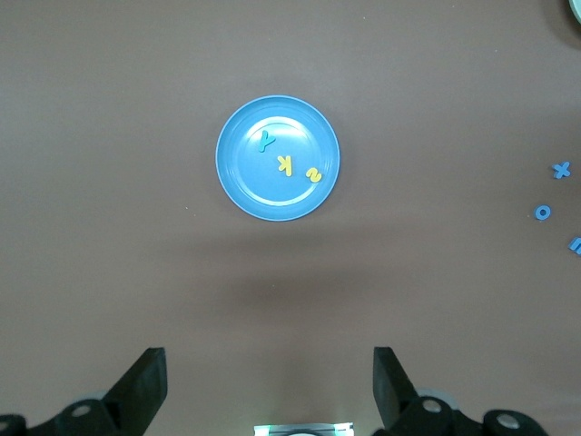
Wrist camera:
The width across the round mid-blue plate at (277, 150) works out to 8 in.
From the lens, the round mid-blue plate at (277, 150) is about 23 in away.
